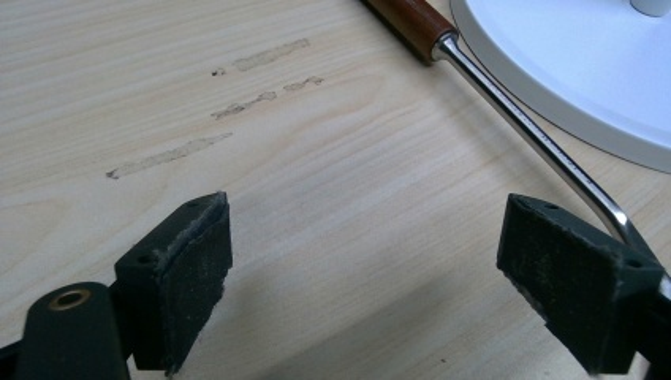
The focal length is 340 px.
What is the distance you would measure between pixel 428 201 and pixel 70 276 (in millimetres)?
127

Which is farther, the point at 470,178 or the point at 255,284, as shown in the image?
the point at 470,178

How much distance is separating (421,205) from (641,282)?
76 mm

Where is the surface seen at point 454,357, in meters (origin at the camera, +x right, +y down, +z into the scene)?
(0.038, 0.053, 0.108)

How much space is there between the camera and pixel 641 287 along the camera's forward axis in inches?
2.43

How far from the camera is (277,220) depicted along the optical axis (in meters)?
0.126

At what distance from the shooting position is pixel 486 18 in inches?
6.84

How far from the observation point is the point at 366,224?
5.04 inches

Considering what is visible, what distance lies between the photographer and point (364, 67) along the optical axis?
0.548ft

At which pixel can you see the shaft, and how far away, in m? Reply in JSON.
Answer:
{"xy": [524, 129], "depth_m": 0.141}

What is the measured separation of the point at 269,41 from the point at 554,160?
0.459ft

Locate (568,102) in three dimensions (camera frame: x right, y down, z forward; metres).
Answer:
(0.101, -0.038, 0.148)

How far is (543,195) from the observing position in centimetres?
14.0

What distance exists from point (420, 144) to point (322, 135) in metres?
0.042

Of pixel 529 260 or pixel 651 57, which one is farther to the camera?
pixel 651 57

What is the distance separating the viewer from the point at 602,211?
111 mm

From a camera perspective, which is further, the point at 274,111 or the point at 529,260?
the point at 274,111

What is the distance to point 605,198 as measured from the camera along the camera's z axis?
112 millimetres
